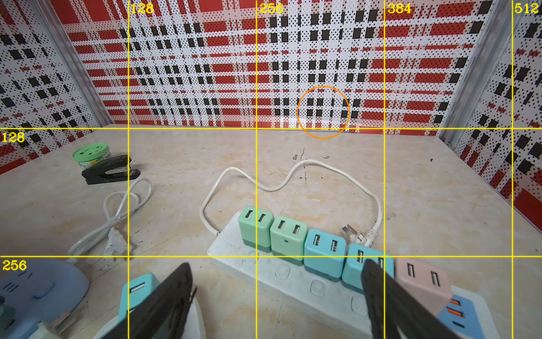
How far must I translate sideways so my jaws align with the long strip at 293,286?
22 mm right
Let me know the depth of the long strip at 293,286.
~207 mm
